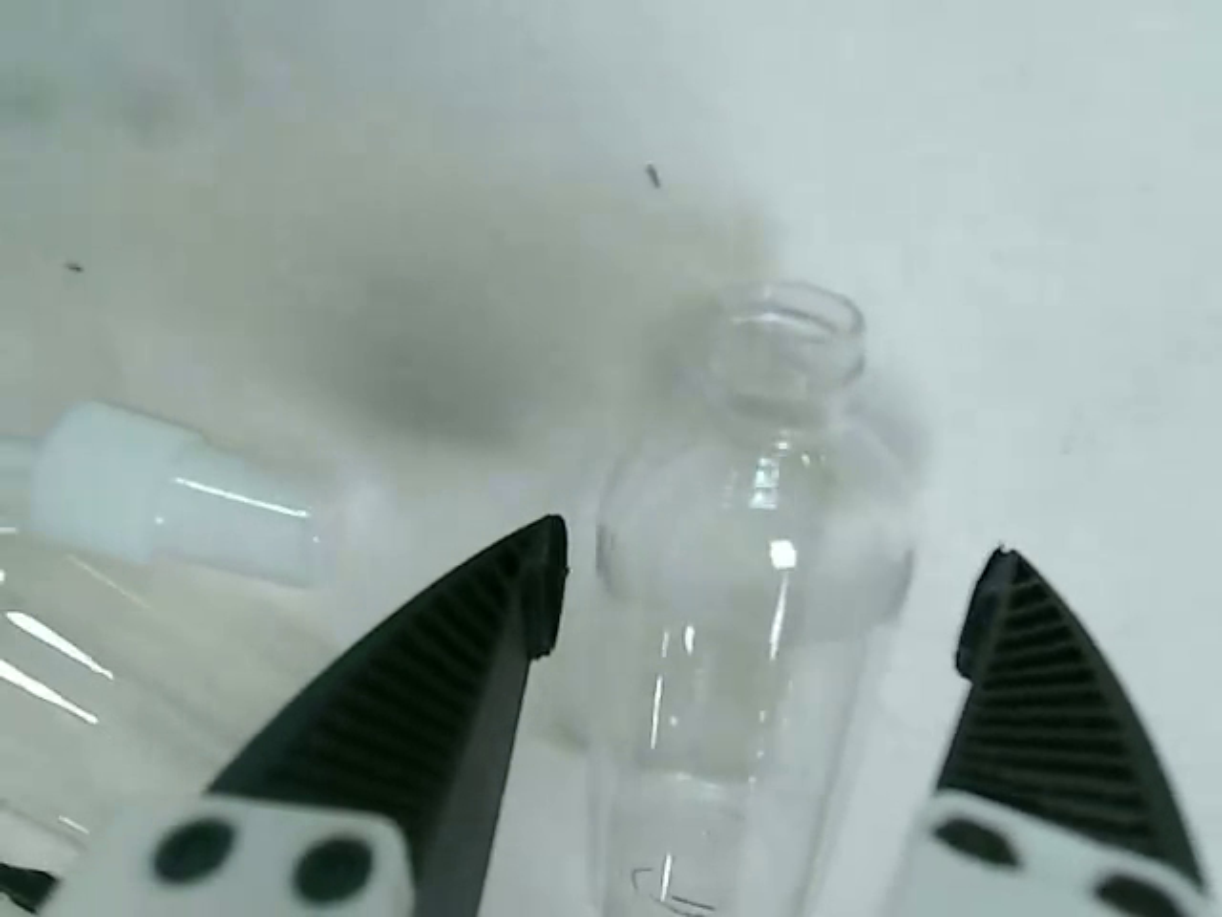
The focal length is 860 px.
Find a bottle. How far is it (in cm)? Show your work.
Position in the image: (757, 520)
Opposite edges: (603, 593), (898, 612)
Apparent size = sqrt((898 - 603)**2 + (612 - 593)**2) = 296 px
Actual size ~ 5.0 cm
Depth = focal length * actual size / apparent size = 860 * 5.0 / 296 = 14.5 cm
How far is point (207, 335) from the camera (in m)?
0.137
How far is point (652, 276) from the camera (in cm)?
12.4
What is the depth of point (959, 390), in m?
0.127
